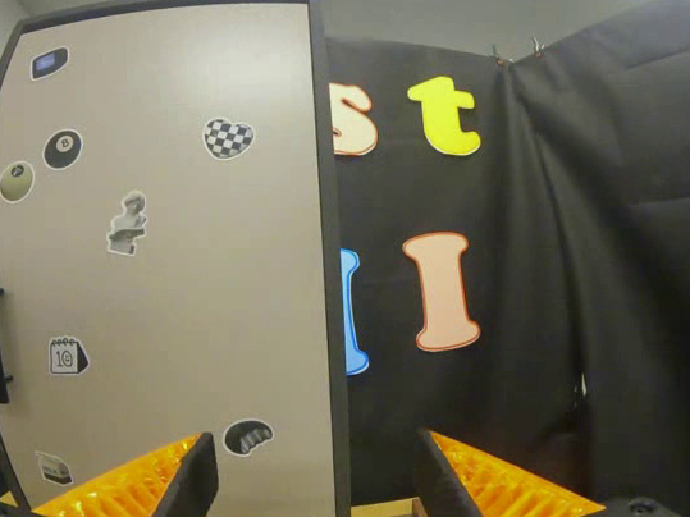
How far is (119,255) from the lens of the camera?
330 millimetres

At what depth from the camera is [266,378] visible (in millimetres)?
347

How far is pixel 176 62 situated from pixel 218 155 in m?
0.14

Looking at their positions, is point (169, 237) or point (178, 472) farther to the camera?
point (169, 237)

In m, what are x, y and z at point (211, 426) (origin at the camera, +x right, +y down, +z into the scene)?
(-0.121, 0.176, 0.335)

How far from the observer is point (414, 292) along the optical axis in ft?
3.60

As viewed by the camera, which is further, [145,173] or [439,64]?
[439,64]

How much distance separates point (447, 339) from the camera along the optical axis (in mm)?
1049

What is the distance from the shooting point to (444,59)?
1183 mm

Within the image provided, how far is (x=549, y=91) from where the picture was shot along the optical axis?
92.0 centimetres

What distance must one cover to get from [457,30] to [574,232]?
3.809 feet

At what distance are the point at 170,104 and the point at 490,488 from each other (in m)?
0.41

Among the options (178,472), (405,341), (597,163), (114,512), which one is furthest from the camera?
(405,341)

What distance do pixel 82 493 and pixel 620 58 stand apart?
115.5cm

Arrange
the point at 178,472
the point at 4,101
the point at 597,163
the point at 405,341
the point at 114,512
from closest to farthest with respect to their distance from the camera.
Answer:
the point at 114,512, the point at 178,472, the point at 4,101, the point at 597,163, the point at 405,341

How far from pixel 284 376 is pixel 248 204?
0.583 feet

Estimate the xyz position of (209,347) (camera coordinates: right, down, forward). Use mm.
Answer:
(-119, 89, 339)

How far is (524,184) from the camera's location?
981mm

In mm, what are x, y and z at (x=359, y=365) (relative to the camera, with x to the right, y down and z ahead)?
(40, 317, 1043)

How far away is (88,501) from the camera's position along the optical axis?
0.08 m

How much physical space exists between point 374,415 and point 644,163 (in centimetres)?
96.8

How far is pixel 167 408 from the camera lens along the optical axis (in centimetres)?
32.8

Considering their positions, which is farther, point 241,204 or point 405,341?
point 405,341
